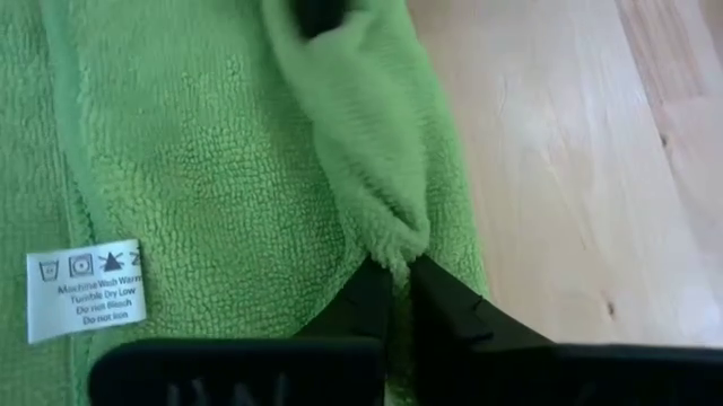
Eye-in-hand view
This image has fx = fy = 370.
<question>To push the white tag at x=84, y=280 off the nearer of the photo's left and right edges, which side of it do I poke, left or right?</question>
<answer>right</answer>
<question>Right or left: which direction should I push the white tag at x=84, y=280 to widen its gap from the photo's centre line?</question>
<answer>left</answer>
